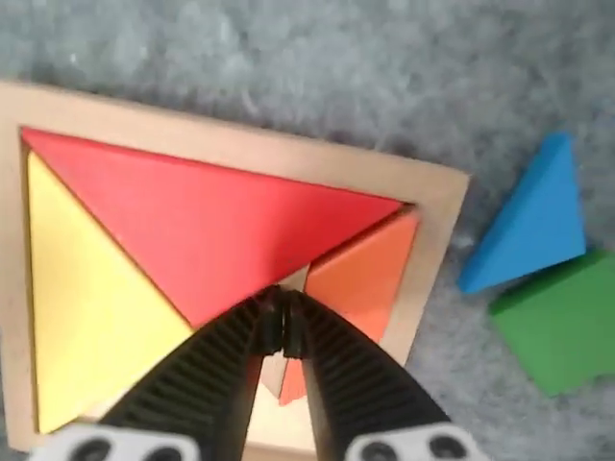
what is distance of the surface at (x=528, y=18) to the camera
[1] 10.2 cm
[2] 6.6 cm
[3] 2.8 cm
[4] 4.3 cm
[1] 10.2 cm
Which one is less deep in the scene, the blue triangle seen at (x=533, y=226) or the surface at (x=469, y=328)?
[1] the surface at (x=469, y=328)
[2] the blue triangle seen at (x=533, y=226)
[2] the blue triangle seen at (x=533, y=226)
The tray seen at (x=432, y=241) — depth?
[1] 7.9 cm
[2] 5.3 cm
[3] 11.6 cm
[3] 11.6 cm
